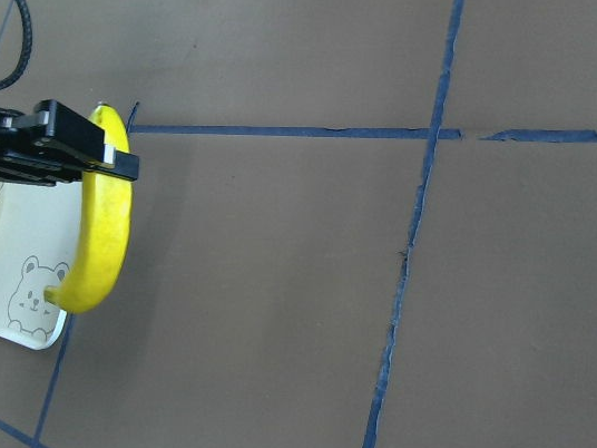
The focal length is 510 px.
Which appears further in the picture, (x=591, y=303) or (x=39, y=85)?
(x=39, y=85)

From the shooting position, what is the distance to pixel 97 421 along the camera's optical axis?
563 mm

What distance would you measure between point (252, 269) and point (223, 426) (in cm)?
15.2

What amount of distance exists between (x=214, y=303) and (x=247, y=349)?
0.06 m

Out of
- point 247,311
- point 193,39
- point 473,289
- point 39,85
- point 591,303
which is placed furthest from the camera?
point 39,85

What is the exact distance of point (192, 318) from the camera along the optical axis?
1.761ft

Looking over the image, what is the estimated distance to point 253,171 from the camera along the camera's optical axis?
1.797 feet

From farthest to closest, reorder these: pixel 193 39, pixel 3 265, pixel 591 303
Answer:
pixel 3 265 → pixel 193 39 → pixel 591 303

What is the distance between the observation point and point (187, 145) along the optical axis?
606mm

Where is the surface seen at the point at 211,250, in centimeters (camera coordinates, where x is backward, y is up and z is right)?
(-54.8, -2.8, -9.3)

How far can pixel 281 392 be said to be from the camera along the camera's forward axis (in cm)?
46.3

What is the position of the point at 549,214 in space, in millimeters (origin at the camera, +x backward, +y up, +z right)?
(-394, 7, 192)

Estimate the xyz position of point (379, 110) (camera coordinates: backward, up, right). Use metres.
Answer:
(-0.492, 0.107, 0.077)

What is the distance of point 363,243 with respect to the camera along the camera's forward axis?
1.519ft

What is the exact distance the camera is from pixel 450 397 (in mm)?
393

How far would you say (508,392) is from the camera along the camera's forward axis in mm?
375

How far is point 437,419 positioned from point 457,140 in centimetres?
23.0

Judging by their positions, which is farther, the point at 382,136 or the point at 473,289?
the point at 382,136

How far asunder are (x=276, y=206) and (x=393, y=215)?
12.5 cm

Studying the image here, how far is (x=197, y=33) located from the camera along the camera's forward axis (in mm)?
649

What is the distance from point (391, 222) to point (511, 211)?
3.90 inches

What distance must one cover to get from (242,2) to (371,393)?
1.544 feet
